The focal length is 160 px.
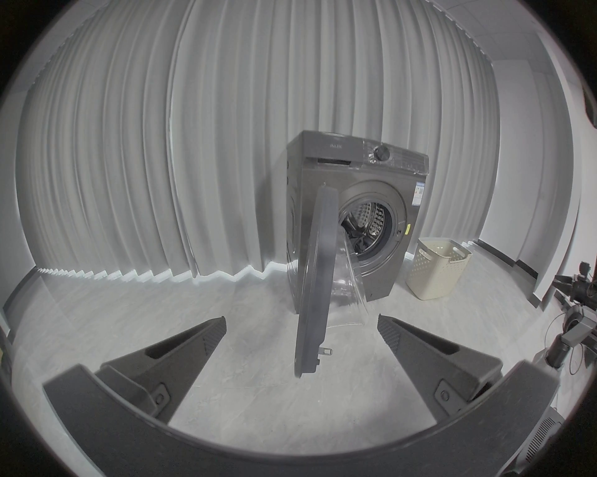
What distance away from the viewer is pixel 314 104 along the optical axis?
0.77 meters

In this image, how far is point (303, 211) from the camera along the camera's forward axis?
0.56 metres

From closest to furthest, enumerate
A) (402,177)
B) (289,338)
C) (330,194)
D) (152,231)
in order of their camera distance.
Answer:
(330,194) → (402,177) → (289,338) → (152,231)

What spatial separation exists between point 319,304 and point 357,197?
0.50m

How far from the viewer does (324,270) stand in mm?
201

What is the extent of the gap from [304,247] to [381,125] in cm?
91.7

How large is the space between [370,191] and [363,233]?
0.943ft

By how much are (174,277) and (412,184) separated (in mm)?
1575

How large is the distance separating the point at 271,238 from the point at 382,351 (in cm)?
91.6

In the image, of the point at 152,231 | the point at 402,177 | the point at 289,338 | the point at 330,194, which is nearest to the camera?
the point at 330,194

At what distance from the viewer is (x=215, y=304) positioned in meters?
0.85

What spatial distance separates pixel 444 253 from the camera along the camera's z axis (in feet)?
3.16

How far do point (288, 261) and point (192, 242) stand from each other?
0.63 metres

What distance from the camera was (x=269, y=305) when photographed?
34.64 inches

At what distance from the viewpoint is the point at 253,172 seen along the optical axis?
810 mm

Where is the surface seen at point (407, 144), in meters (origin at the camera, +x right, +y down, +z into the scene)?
(0.753, -0.643, 0.880)

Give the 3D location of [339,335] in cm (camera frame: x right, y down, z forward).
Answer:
(20.3, 48.0, 70.6)

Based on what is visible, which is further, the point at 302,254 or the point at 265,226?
the point at 265,226

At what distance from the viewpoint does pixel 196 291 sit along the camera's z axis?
0.93 m

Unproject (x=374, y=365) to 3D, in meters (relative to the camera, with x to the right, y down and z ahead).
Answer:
(0.334, 0.559, 0.549)

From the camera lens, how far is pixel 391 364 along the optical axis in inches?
21.24

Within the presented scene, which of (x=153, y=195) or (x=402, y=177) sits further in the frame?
(x=153, y=195)

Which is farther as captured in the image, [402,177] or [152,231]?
[152,231]
